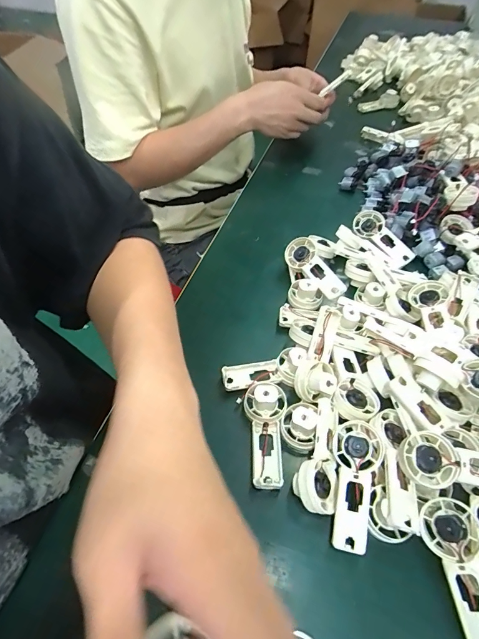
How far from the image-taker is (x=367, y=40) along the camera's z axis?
0.87 m

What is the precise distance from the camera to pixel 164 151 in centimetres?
58.8

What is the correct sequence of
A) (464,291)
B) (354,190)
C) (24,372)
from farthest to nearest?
(354,190) > (464,291) > (24,372)

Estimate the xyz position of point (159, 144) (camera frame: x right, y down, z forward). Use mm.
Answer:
(-127, -280, 580)

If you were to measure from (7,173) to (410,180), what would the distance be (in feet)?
1.58

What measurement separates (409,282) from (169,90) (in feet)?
1.58

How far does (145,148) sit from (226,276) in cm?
30.2

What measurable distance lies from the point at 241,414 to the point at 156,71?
52.7cm

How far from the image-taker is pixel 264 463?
30.7 cm

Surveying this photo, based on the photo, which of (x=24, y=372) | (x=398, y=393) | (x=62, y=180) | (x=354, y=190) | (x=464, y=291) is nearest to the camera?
(x=24, y=372)

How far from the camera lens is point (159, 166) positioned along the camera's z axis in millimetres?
608

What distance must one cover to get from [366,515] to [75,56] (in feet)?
2.11

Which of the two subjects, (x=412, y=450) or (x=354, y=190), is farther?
(x=354, y=190)

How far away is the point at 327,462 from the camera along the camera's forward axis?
0.30 m

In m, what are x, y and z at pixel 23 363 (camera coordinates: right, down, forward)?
(-0.144, 0.029, 0.242)

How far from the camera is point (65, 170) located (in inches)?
10.73

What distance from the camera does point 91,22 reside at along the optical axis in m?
0.48

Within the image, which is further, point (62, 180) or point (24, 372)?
point (62, 180)

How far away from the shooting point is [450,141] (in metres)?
0.56

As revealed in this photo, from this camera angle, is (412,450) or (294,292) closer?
(412,450)

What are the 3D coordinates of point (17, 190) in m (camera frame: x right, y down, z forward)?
(-0.145, -0.085, 0.237)

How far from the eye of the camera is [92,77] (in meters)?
0.51

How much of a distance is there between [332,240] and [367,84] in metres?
0.54
